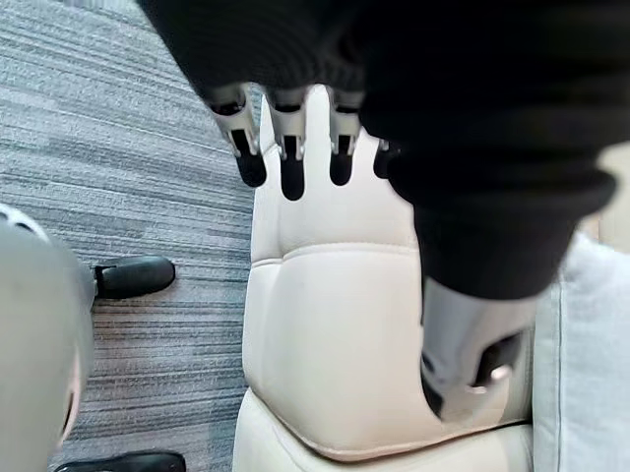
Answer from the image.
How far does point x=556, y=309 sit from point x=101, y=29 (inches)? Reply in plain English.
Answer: The distance of point x=101, y=29 from point x=556, y=309 is about 35.1in.
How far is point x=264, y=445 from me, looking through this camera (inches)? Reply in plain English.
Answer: The distance between the lens and point x=264, y=445 is 15.1in.
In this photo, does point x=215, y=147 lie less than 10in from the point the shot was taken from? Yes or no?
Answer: no
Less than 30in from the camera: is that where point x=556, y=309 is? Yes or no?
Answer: yes
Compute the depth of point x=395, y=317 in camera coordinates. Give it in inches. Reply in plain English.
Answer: The range from the camera to point x=395, y=317 is 10.9in.
